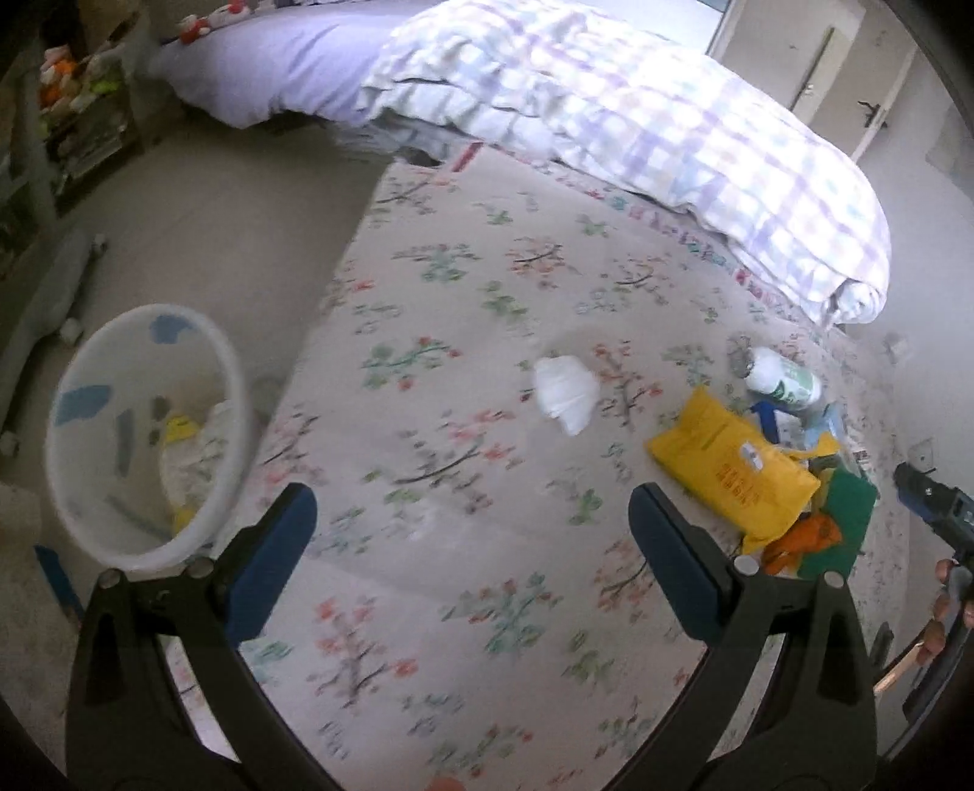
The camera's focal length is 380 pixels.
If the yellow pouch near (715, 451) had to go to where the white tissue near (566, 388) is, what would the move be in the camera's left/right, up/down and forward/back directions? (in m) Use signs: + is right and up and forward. (-0.100, +0.040, +0.005)
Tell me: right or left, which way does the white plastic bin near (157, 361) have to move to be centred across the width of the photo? right
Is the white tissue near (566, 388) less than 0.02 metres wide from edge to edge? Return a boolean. false
